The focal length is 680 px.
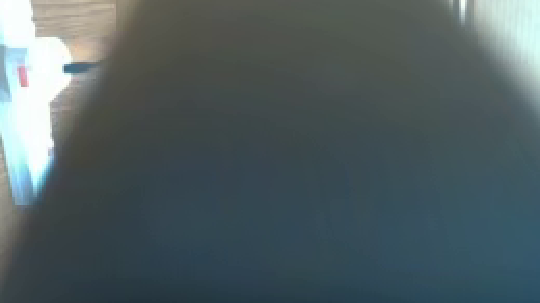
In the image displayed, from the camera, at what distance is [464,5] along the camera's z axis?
87.5cm

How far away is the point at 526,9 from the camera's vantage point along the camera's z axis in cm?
86.7

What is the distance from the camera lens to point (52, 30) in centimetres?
70.7

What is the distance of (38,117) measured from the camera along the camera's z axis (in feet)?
1.976

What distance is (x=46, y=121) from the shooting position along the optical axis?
2.020 feet

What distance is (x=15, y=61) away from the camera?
21.59 inches
